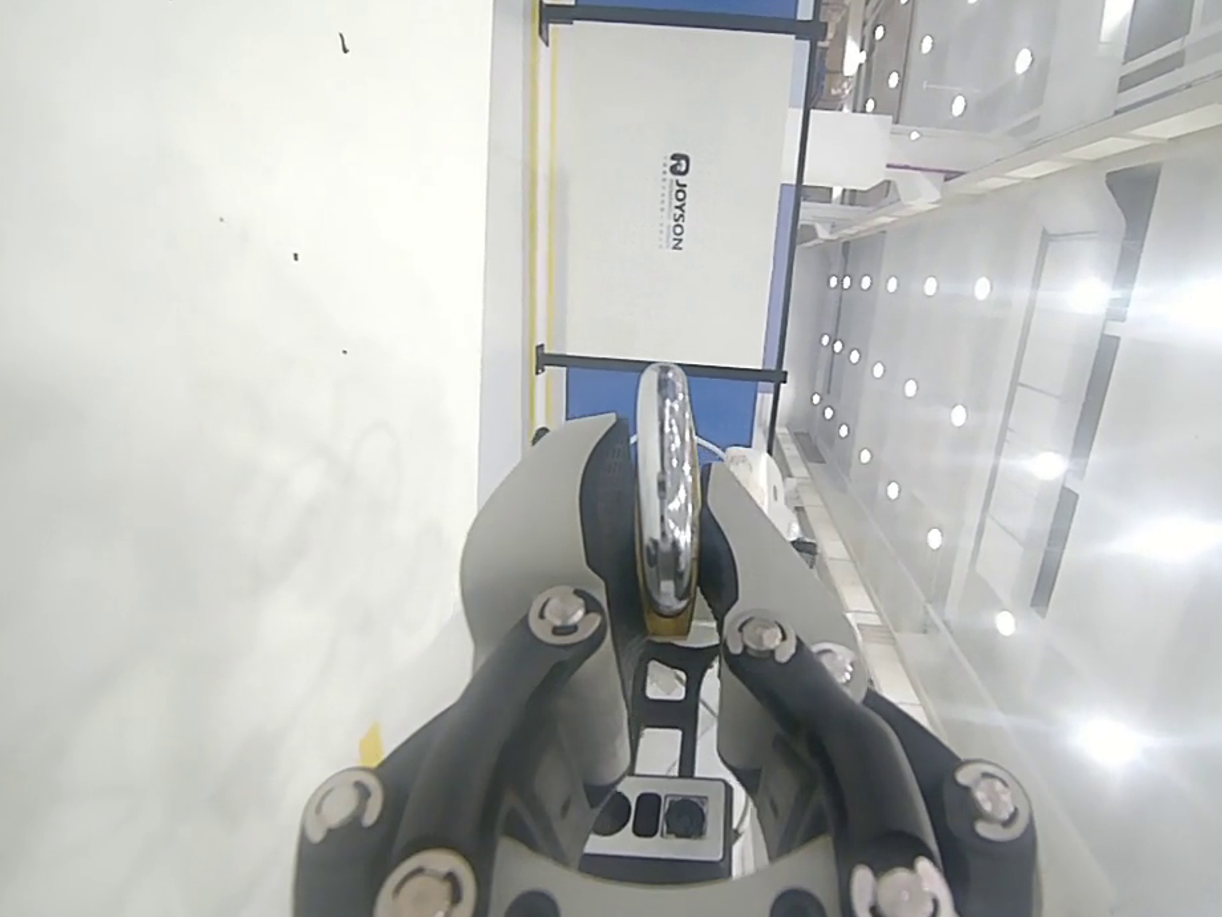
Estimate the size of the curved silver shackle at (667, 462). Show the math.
True span: about 4.9 cm
Opposite edges: (666, 363), (671, 634)
Apparent span = sqrt((671 - 666)^2 + (634 - 363)^2) = 271 px
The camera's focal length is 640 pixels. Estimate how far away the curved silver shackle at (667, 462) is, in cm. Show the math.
Distance = focal length * true span / apparent span = 640 * 4.9 / 271 = 11.6 cm
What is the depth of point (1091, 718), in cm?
441.3
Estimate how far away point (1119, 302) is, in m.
4.242
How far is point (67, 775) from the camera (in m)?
0.173
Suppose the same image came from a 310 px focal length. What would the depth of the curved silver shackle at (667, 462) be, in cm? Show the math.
Distance = focal length * true span / apparent span = 310 * 4.9 / 271 = 5.6 cm
